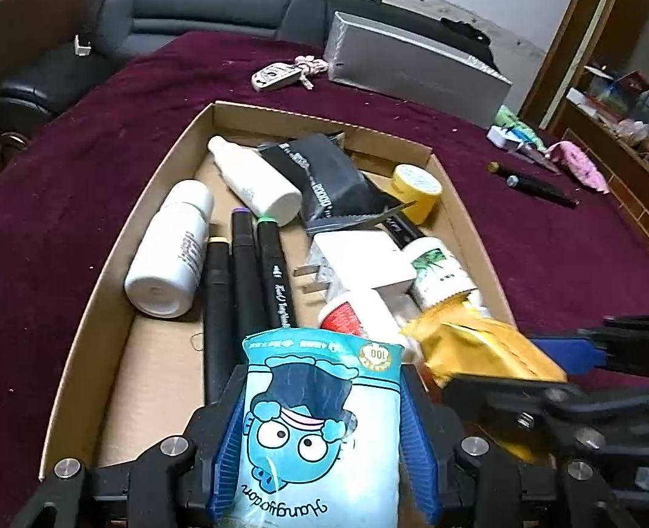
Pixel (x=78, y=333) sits 4.3 inches from the camera.
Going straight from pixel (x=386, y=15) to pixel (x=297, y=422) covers 63.9 inches.
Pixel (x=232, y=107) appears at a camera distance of 10.8 inches.
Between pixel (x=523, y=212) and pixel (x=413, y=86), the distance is 10.0 inches.
